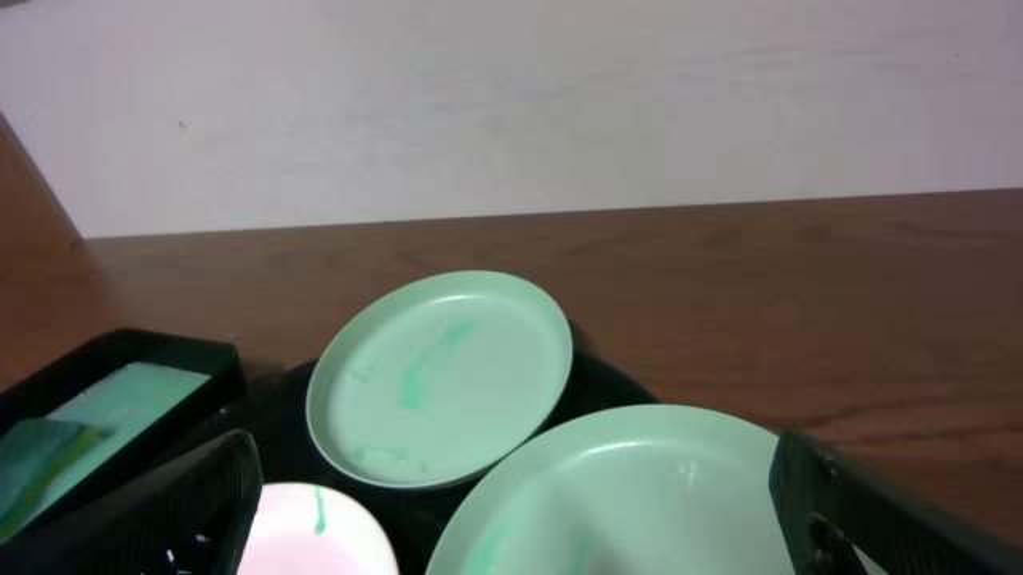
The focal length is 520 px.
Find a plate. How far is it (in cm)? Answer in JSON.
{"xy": [441, 372], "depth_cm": 36.5}
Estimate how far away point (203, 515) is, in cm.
8.0
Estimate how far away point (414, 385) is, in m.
0.362
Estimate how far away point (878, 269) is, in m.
0.411
